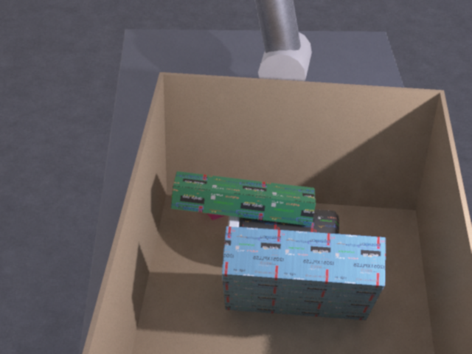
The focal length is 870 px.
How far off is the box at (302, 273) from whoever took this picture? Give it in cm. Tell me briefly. Maybe 101 centimetres.
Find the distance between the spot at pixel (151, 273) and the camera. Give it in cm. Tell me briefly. About 122 centimetres.
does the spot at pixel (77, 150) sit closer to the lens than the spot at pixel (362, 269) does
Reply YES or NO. NO
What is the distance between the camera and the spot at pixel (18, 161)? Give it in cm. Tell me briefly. 269 centimetres or so.
